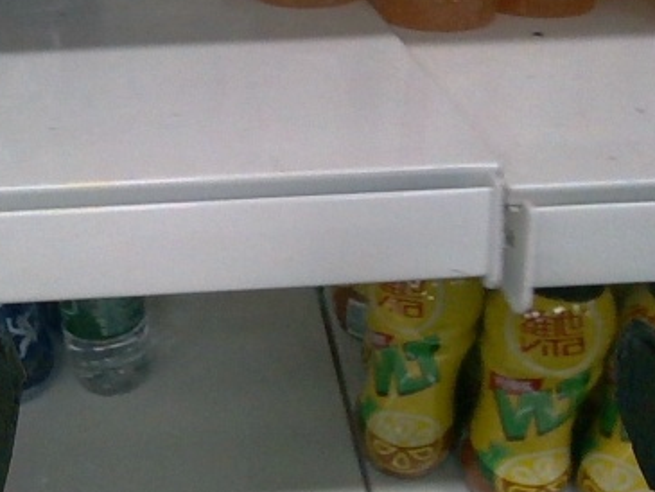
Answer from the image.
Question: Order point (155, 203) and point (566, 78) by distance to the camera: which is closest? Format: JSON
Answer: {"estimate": "point (155, 203)"}

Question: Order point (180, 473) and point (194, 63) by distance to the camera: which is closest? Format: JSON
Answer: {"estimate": "point (194, 63)"}

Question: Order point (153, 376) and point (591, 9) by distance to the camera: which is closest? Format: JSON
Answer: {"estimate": "point (591, 9)"}

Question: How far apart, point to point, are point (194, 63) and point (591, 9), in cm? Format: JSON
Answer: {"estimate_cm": 22.6}

